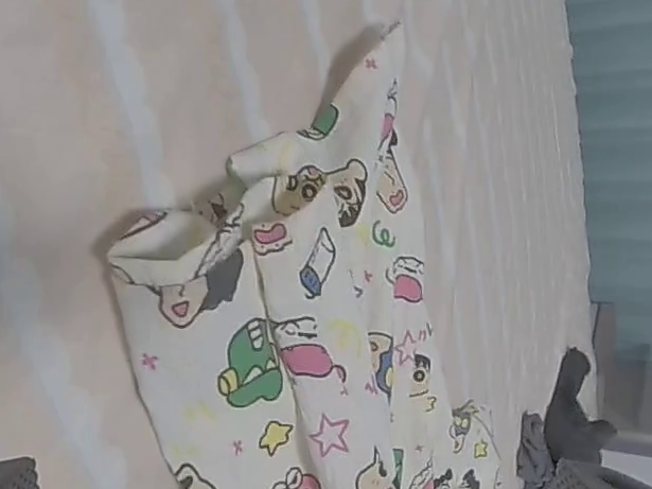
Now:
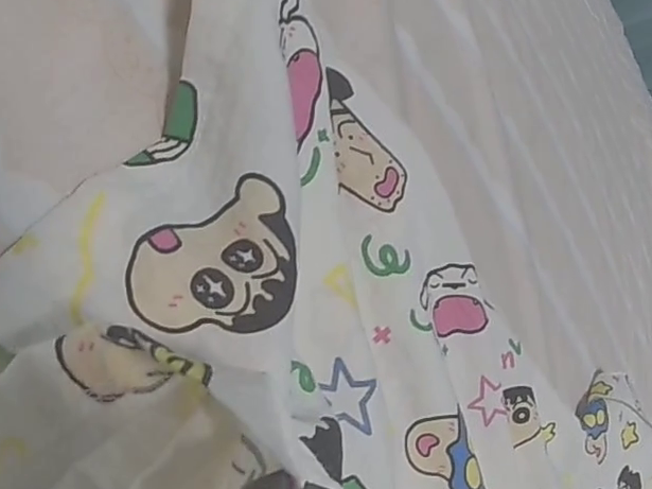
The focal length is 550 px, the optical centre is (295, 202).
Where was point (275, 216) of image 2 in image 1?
[360, 182]
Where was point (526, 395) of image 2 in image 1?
[425, 363]
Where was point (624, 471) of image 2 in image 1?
[470, 473]
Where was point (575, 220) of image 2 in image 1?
[489, 290]
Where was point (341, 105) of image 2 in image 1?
[390, 148]
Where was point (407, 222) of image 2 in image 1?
[399, 223]
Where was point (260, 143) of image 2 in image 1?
[363, 149]
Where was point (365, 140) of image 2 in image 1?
[393, 171]
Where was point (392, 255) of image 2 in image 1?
[386, 235]
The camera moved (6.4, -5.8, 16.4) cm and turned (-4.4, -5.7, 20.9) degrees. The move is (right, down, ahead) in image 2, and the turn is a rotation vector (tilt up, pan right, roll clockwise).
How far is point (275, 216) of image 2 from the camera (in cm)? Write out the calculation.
Same point in image 1: (360, 182)
Lens distortion: small
Without the rotation = (360, 182) rotated by (4.4, 5.7, -20.9) degrees = (396, 107)
Disparity in x = 396 - 275 = 121 px
Pixels from centre = 396 - 295 = 101 px
Depth = (focal length × move right - pixels from centre × move ahead) / disparity = (550 × 6.4 - 101 × 16.4) / 121 = (3520 - 1656.4) / 121 = 1863.6 / 121 = 15.4 cm
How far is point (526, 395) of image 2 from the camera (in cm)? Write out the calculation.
Same point in image 1: (425, 363)
Lens distortion: too large to triangulate
Depth by eye ≈ 27.8 cm
